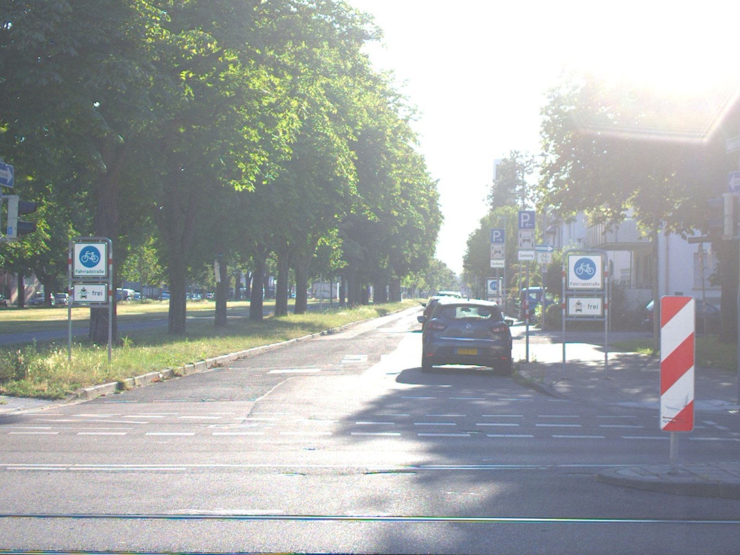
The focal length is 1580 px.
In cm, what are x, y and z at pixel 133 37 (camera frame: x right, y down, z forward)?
(-380, -384, 2538)

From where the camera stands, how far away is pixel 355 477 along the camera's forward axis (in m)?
12.7

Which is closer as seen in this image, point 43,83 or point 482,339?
point 43,83

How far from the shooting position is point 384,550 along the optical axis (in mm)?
9039

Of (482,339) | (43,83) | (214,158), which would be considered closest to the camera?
(43,83)

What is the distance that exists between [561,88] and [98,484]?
33.9 metres

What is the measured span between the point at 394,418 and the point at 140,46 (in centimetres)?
979

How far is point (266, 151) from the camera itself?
42.8 meters

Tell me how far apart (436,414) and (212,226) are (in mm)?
36182

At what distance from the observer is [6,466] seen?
13.4 meters

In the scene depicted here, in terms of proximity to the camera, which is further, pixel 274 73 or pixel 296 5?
pixel 274 73

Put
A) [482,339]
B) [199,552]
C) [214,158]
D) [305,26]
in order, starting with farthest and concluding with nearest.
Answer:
[214,158]
[305,26]
[482,339]
[199,552]

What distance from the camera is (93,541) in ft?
30.2

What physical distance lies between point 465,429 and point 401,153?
52477 mm

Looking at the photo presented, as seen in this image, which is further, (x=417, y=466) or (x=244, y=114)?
(x=244, y=114)

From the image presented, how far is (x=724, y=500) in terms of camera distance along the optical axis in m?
11.1

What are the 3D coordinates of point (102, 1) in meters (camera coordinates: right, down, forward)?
(-4.41, -4.52, 26.01)

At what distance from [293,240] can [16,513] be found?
2179 inches

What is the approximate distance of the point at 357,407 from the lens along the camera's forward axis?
20861 millimetres

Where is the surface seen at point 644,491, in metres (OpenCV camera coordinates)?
(1.97, 1.53, 11.44)

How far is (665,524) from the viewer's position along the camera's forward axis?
10088 millimetres

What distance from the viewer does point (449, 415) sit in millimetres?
19821

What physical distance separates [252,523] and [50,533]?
51.2 inches
